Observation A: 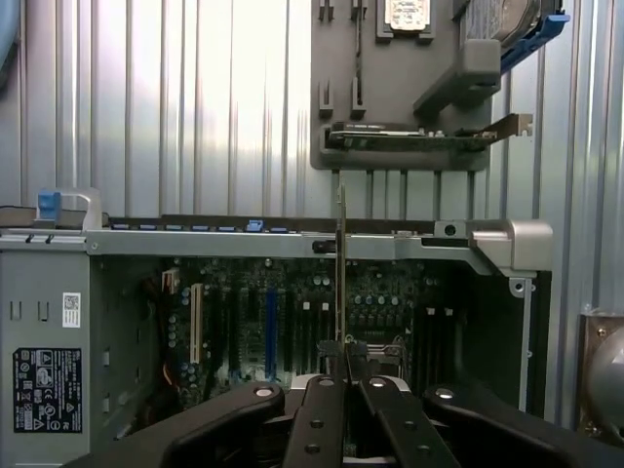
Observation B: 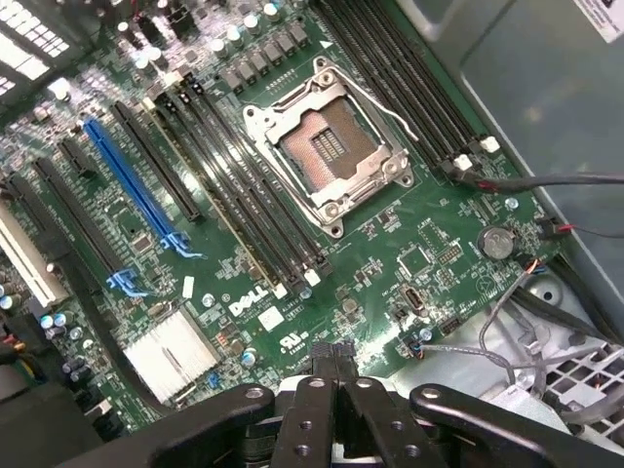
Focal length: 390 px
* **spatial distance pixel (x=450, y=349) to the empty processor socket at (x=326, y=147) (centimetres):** 15.1
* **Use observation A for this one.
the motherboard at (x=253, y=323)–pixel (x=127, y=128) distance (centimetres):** 26.5
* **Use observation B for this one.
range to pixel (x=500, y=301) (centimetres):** 23.0
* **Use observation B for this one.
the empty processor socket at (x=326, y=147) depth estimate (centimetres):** 24.6
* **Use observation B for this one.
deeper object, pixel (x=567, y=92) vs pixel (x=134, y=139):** pixel (x=134, y=139)
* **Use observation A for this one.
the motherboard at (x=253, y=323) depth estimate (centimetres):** 42.8
